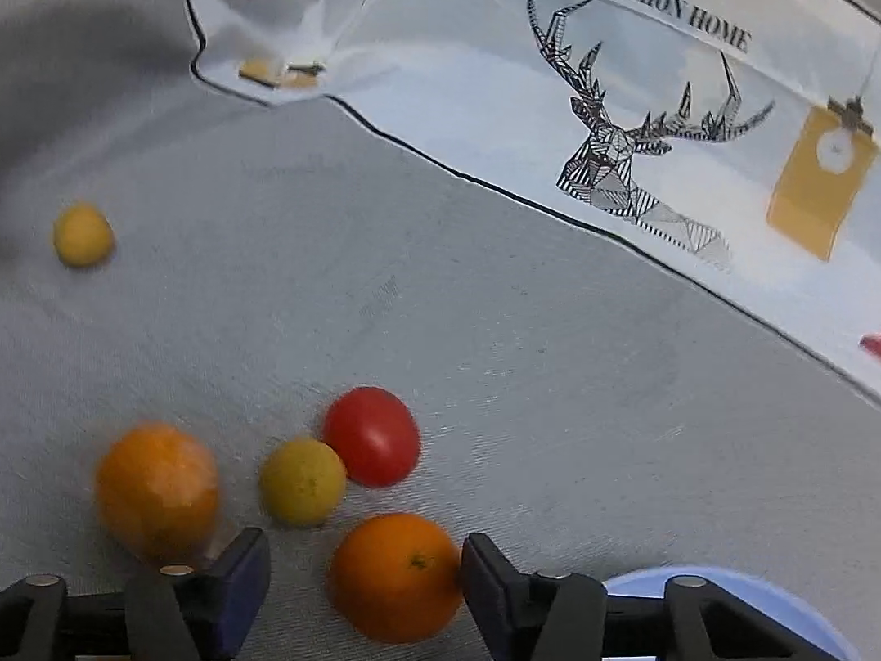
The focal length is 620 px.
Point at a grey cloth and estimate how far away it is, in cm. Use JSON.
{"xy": [536, 384], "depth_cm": 25.0}
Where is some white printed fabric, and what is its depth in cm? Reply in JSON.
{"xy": [658, 99], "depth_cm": 37.7}
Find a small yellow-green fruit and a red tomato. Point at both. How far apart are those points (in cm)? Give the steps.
Small yellow-green fruit: pixel (302, 480), depth: about 18.5 cm
Red tomato: pixel (374, 435), depth: about 19.9 cm
Offset in the image plane: about 2.5 cm
Depth offset = 19.9 - 18.5 = 1.4 cm
Straight-line distance = sqrt(offset in the image plane^2 + depth offset^2) = sqrt(2.5^2 + 1.4^2) = 2.9 cm
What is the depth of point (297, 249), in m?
0.274
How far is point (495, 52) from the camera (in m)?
0.406
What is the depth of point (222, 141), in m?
0.313
